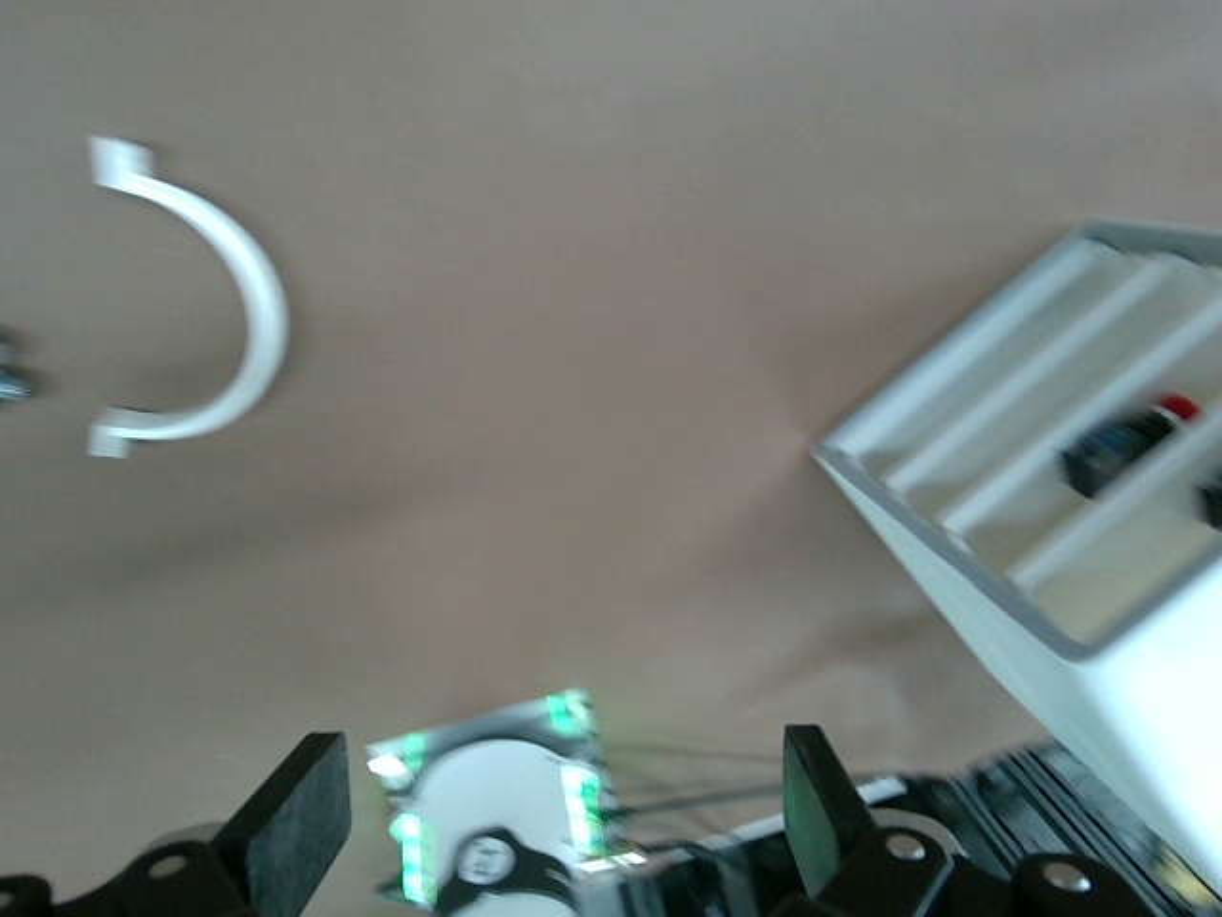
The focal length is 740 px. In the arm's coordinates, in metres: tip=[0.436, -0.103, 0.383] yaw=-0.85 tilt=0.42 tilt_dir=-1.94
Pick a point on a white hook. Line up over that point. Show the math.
White hook: pixel (121, 163)
Where the gripper would land: (484, 314)
Gap right in the picture ≈ -0.197 m
Gap up in the picture ≈ 0.103 m
Picture right, in the arm's axes = (cos(yaw), sin(yaw)) = (cos(-0.85), sin(-0.85)) = (0.660, -0.751)
Picture up, in the arm's axes = (-sin(yaw), cos(yaw)) = (0.751, 0.660)
Move = gap right × picture right + gap up × picture up = -0.197 × (0.660, -0.751) + 0.103 × (0.751, 0.660) = (-0.053, 0.216) m
New position = tip + move = (0.436, -0.103) + (-0.053, 0.216) = (0.383, 0.113) m
Distance to move = √((-0.053)² + 0.216²) = 0.222 m
Lined up before moving (within 0.02 m)? 0.222 ≥ 0.02, so no
